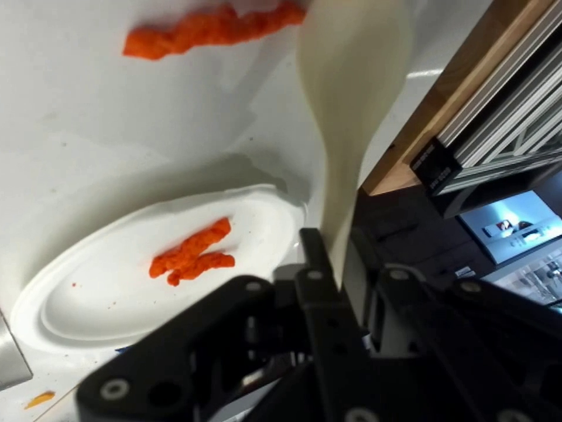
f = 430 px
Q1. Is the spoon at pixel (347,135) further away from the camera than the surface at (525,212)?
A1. No.

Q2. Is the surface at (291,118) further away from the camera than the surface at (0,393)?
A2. No.

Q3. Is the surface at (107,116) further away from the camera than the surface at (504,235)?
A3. No.

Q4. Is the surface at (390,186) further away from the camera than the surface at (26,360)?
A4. Yes.

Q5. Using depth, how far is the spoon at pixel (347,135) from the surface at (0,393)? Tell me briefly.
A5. The 3D distance between the spoon at pixel (347,135) and the surface at (0,393) comes to 0.264m.

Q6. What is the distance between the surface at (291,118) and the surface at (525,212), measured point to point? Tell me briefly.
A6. The Euclidean distance from the surface at (291,118) to the surface at (525,212) measures 2.087m.

